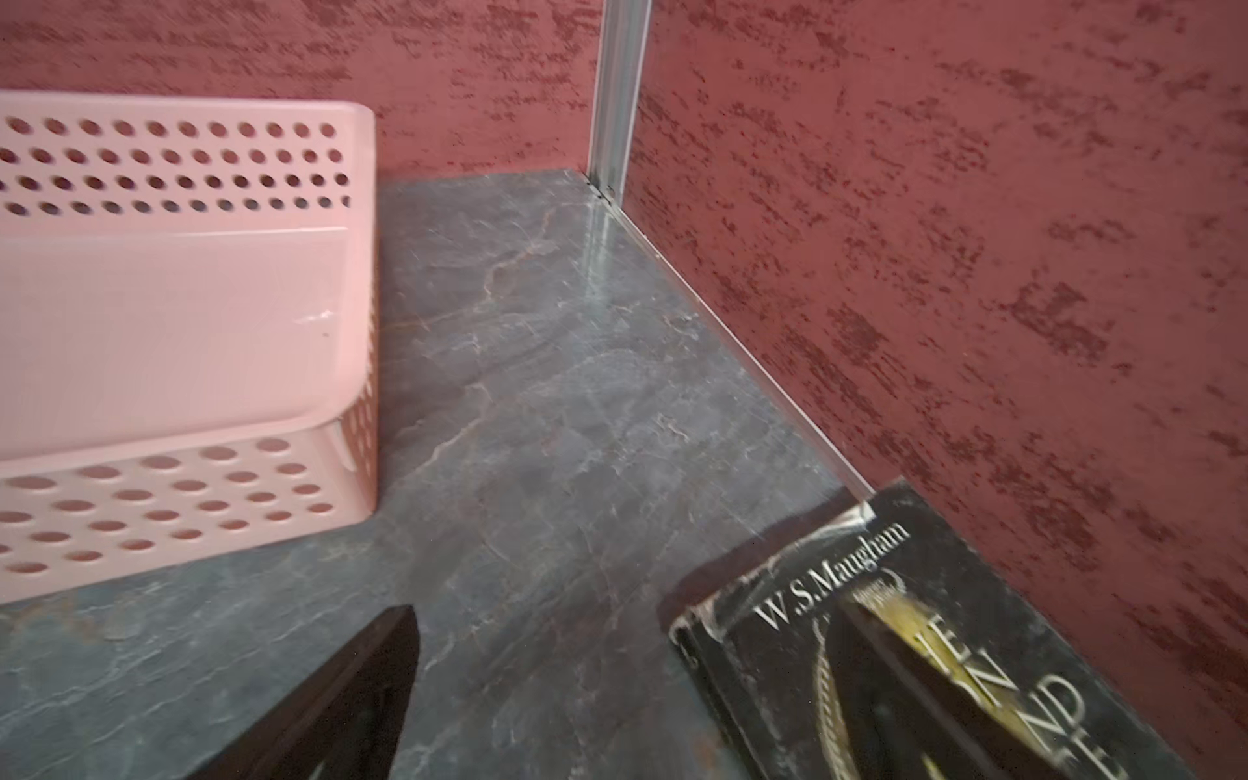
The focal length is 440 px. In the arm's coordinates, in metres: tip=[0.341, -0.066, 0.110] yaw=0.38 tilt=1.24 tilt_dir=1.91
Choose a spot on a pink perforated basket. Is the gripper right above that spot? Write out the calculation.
Pink perforated basket: pixel (168, 507)
Where the gripper would land: (586, 723)
Error right in the image ≈ -0.153 m
Error up in the image ≈ 0.046 m
Image right, in the arm's axes = (cos(yaw), sin(yaw)) = (cos(0.38), sin(0.38)) = (0.929, 0.371)
Image up, in the arm's axes = (-sin(yaw), cos(yaw)) = (-0.371, 0.929)
Move = error right × image right + error up × image up = -0.153 × (0.929, 0.371) + 0.046 × (-0.371, 0.929) = (-0.159, -0.014) m
New position = tip + move = (0.341, -0.066) + (-0.159, -0.014) = (0.182, -0.080) m
Distance to move = √((-0.159)² + (-0.014)²) = 0.160 m
Lined up (within 0.02 m)? 0.160 ≥ 0.02, so no
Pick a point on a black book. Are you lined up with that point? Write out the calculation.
Black book: pixel (779, 665)
Where the gripper would land: (586, 723)
Error right in the image ≈ 0.074 m
Error up in the image ≈ 0.017 m
Image right, in the arm's axes = (cos(yaw), sin(yaw)) = (cos(0.38), sin(0.38)) = (0.929, 0.371)
Image up, in the arm's axes = (-sin(yaw), cos(yaw)) = (-0.371, 0.929)
Move = error right × image right + error up × image up = 0.074 × (0.929, 0.371) + 0.017 × (-0.371, 0.929) = (0.062, 0.043) m
New position = tip + move = (0.341, -0.066) + (0.062, 0.043) = (0.403, -0.023) m
Distance to move = √(0.062² + 0.043²) = 0.075 m
Lined up (within 0.02 m)? 0.075 ≥ 0.02, so no
